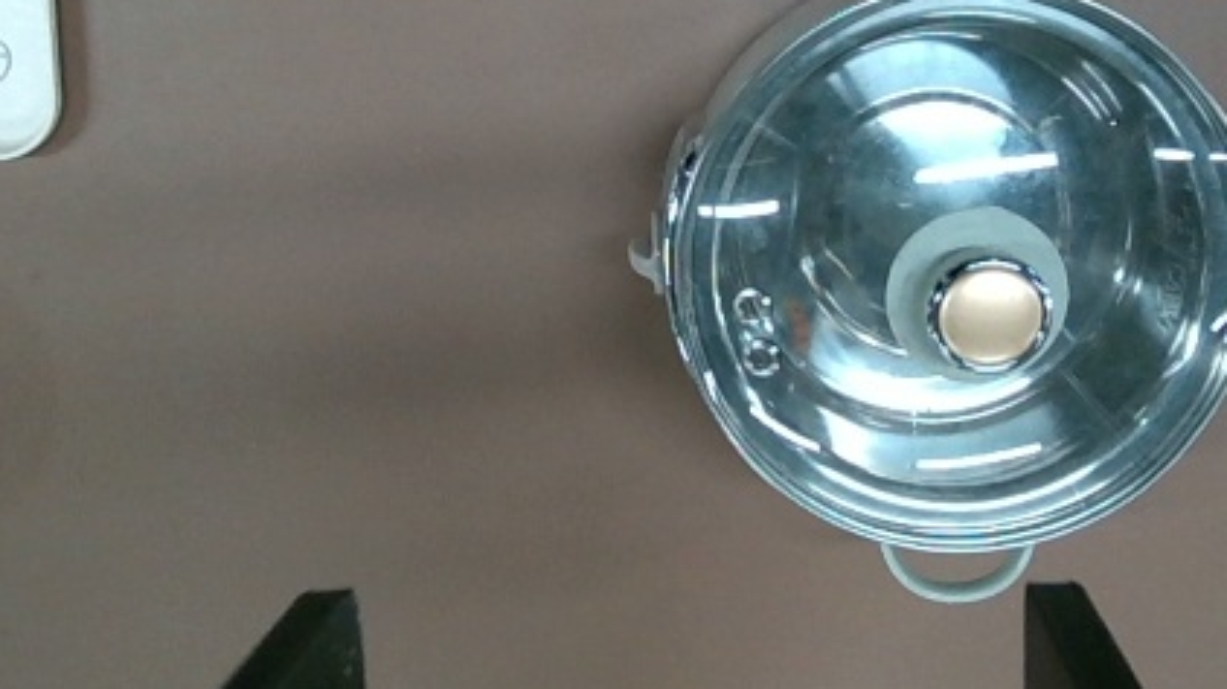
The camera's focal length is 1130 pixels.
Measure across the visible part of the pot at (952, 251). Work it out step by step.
Actual size ≈ 24.3 cm
Opposite edges: (752, 464), (1165, 51)
Size in pixels = √((1165 − 752)² + (464 − 51)²) = 584 px
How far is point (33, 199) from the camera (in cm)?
59.5
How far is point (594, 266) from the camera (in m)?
0.602
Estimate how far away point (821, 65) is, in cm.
47.0
